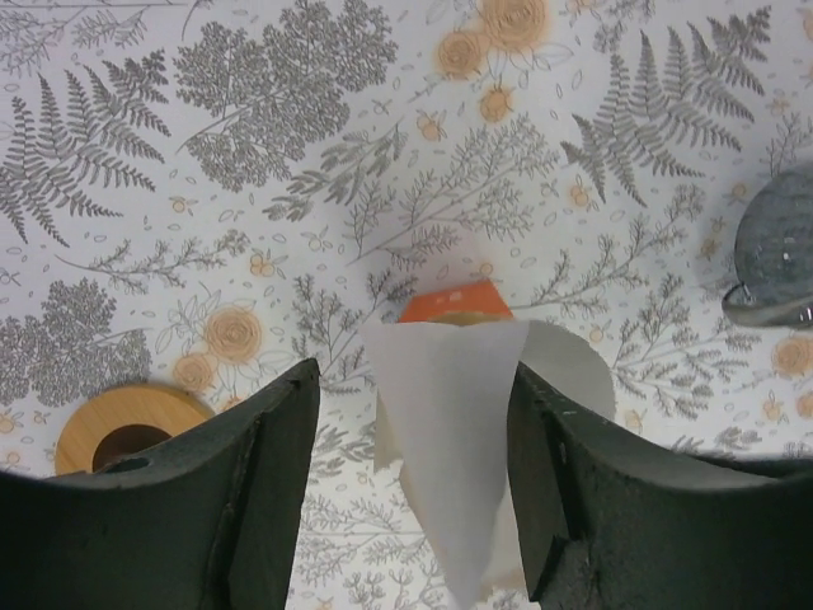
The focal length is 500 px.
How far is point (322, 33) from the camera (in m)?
0.317
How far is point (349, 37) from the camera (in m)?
0.318
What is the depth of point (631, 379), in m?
0.348
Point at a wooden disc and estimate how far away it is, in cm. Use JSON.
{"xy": [128, 418], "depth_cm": 33.7}
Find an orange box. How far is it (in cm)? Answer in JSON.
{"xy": [478, 298], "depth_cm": 31.1}
